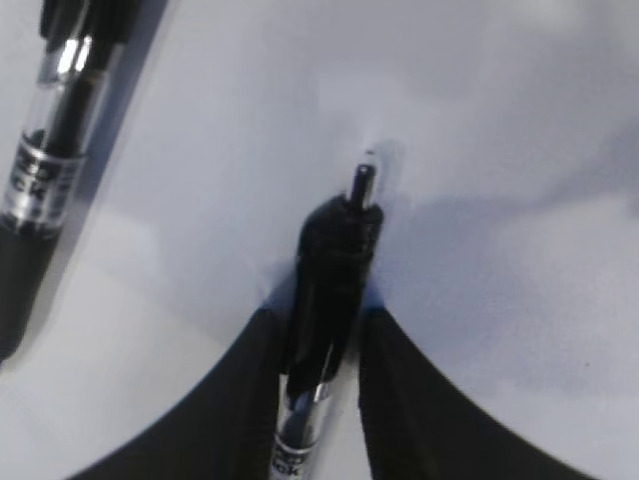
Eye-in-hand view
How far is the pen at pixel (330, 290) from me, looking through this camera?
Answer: The depth is 0.102m.
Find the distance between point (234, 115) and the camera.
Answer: Point (234, 115) sits about 0.096m away.
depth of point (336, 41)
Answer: That's 0.089m.
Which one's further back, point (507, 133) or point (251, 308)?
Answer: Point (251, 308).
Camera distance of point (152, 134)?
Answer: About 0.098m from the camera.
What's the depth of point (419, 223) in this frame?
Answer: Point (419, 223) sits about 0.105m away.
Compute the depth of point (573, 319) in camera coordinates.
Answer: 0.116m or so.
